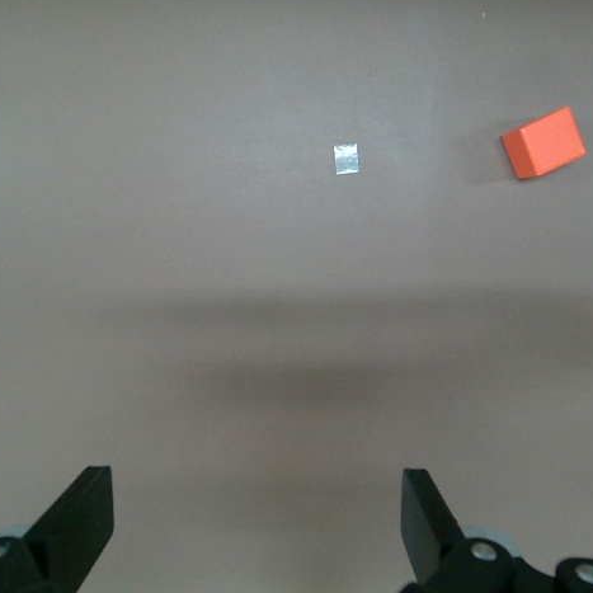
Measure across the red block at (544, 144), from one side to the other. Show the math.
Physical size ≈ 4.8 cm
Opposite edges: (534, 121), (554, 167)
Size in pixels = √((554 − 534)² + (167 − 121)²) = 50 px
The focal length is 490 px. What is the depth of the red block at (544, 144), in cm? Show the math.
Distance = focal length × physical size ÷ size in pixels = 490 × 4.8 ÷ 50 = 47.0 cm
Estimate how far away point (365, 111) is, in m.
0.51
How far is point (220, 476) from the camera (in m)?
0.59
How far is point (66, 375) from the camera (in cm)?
57.4
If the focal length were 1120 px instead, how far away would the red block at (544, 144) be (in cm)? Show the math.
Distance = focal length × physical size ÷ size in pixels = 1120 × 4.8 ÷ 50 = 107.5 cm
